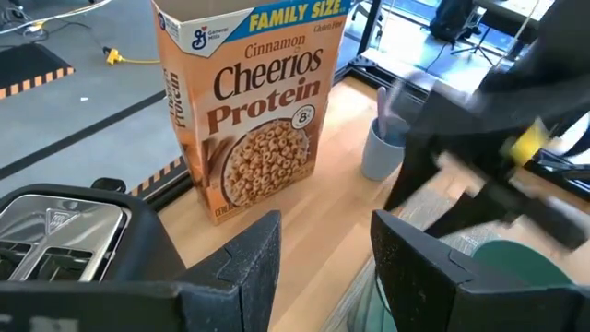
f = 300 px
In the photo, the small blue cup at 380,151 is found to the right of the gripper.
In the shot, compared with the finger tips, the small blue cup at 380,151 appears higher.
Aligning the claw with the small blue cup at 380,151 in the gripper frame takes 12.3 centimeters to the right and 8.5 centimeters down.
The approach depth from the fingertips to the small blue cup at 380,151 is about 37.3 centimeters.
